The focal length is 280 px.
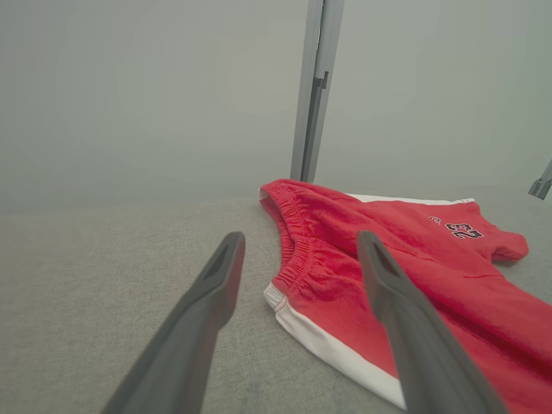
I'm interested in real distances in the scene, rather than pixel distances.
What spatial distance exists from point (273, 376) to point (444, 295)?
0.133 m

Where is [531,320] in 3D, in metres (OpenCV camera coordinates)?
(0.175, 0.079, 0.176)

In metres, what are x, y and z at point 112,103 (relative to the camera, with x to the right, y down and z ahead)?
(-0.277, -0.175, 0.502)

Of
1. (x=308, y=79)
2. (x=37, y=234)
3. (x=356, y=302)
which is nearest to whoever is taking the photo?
(x=356, y=302)

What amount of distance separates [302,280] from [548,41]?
3.225ft

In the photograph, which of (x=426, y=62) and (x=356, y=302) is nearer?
(x=356, y=302)

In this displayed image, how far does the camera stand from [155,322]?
195 millimetres

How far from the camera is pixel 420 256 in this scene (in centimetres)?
25.0

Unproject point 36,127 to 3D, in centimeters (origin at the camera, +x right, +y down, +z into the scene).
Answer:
(-39.0, -12.9, 48.6)

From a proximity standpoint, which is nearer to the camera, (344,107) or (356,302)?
(356,302)

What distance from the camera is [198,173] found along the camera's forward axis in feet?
2.007

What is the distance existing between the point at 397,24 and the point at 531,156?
716mm

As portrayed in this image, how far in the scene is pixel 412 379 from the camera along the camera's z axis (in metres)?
0.059

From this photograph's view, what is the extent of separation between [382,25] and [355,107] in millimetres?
175

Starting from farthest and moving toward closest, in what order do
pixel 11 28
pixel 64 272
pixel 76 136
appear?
pixel 76 136, pixel 11 28, pixel 64 272

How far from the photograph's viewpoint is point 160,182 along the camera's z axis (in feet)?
1.957

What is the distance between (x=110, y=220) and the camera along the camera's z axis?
30.9cm

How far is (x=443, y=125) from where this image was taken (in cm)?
72.3

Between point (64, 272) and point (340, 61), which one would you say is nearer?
point (64, 272)

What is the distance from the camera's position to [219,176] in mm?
628

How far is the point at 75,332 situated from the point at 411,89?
2.433ft

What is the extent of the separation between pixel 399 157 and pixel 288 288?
668mm

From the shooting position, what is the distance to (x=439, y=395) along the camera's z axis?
5.0 cm
